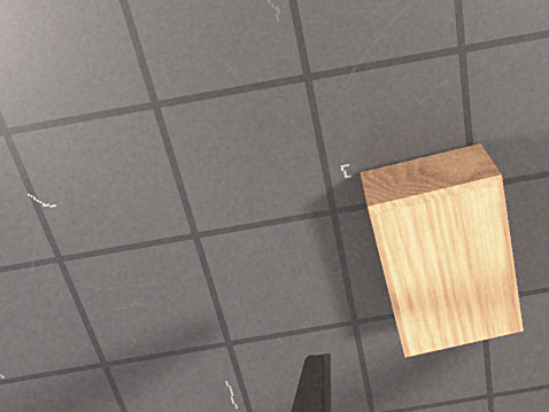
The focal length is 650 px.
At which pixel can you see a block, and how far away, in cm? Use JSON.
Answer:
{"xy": [445, 248], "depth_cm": 12.6}

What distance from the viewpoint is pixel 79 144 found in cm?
13.8

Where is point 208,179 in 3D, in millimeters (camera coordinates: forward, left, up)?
(141, 14, 6)

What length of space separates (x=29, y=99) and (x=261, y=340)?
76mm

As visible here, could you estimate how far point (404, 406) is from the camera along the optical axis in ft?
0.560

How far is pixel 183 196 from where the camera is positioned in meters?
0.143

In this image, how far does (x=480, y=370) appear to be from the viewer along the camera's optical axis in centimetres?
16.4

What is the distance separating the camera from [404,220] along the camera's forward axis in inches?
4.86

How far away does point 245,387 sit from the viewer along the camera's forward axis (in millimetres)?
168

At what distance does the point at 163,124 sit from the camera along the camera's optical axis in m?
0.135

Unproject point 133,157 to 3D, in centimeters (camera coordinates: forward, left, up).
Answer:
(13.9, 2.9, 1.0)

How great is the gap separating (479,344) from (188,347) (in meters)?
0.072

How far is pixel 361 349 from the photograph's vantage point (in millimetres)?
162
